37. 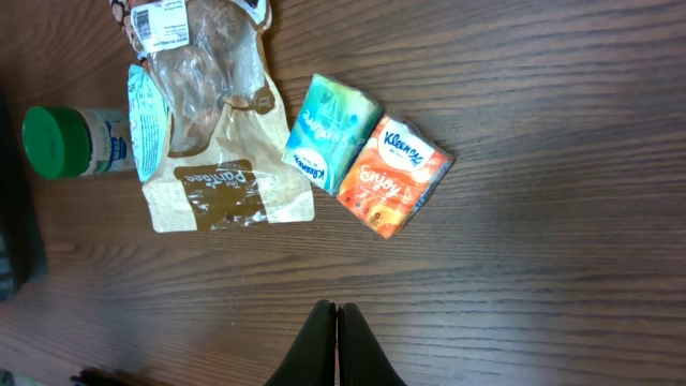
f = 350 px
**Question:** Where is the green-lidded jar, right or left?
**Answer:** left

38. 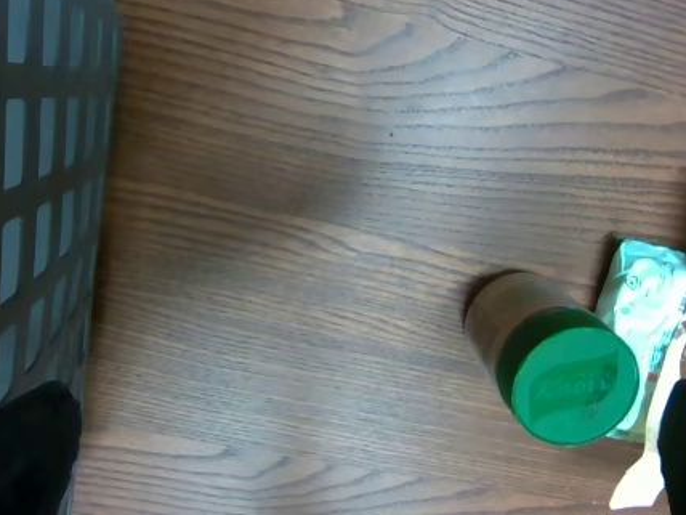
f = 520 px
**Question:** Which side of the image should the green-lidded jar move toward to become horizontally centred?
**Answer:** left

